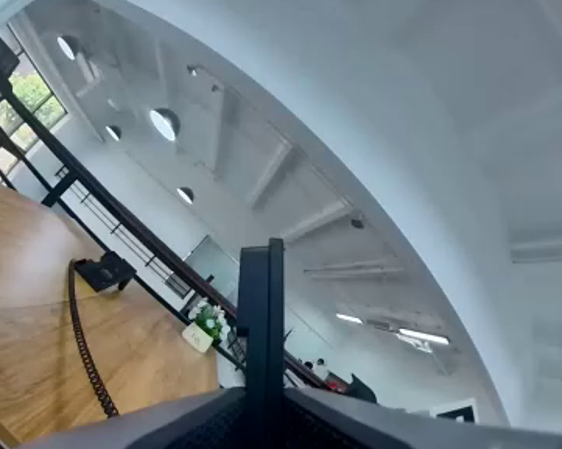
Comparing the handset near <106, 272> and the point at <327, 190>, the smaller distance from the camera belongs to the handset near <106, 272>.
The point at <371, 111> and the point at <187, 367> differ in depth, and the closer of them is the point at <187, 367>.
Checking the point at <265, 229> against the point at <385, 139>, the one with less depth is the point at <385, 139>.
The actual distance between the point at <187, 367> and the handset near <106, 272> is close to 0.39 m.
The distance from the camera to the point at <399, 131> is 1.89 m.
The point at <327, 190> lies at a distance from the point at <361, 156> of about 2.60 m.
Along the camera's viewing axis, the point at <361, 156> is 1.67 m out.
